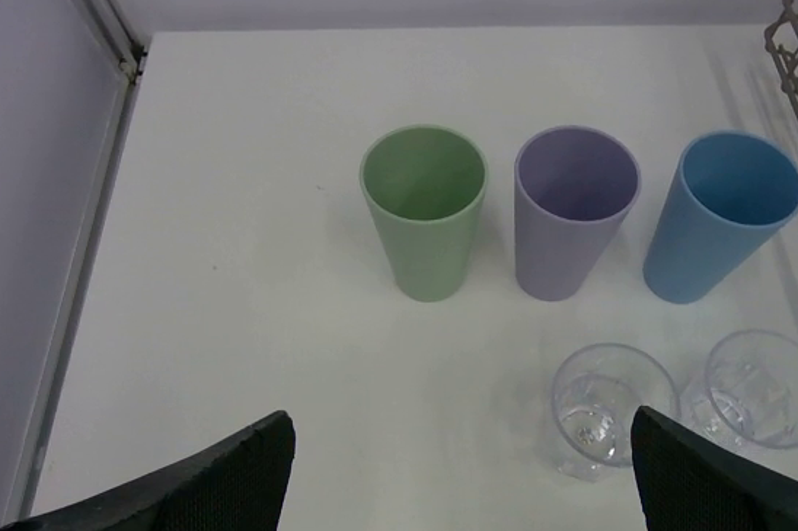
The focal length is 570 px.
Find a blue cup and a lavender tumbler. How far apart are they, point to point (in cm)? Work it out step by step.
Blue cup: pixel (736, 191), depth ≈ 44.0 cm
Lavender tumbler: pixel (577, 176), depth ≈ 43.9 cm
Gap in the image plane ≈ 12.5 cm
Depth gap = 44.0 − 43.9 = 0.1 cm
Total distance = √(gap in the image plane² + depth gap²) = √(12.5² + 0.1²) = 12.5 cm
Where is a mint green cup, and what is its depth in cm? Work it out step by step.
Pixel: (424, 173)
Edge pixels: (406, 128), (462, 282)
Size in the image = √((462 − 406)² + (282 − 128)²) = 164 px
True size ≈ 12.9 cm
Depth = focal length × true size / size in the image = 570 × 12.9 / 164 = 44.8 cm
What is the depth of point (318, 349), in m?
0.469
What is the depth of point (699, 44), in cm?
63.4
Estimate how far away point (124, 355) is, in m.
0.464
